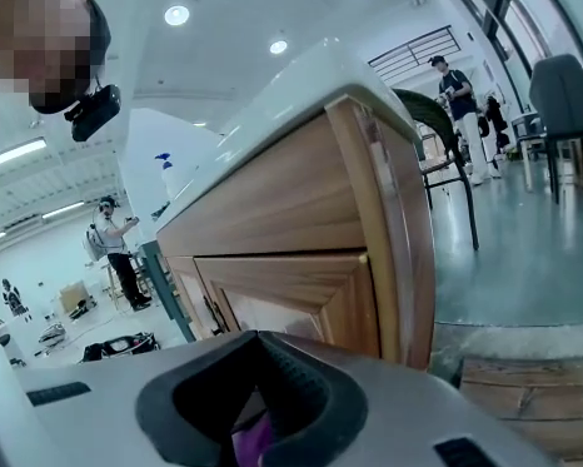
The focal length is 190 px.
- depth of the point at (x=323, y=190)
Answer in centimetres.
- 10.0 cm
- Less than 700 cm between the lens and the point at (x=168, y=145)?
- yes
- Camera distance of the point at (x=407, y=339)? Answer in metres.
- 0.109 m
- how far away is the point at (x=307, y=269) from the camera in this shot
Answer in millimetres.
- 122 mm
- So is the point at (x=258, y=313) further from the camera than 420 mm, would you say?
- no
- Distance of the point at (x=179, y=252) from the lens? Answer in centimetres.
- 33.0 cm
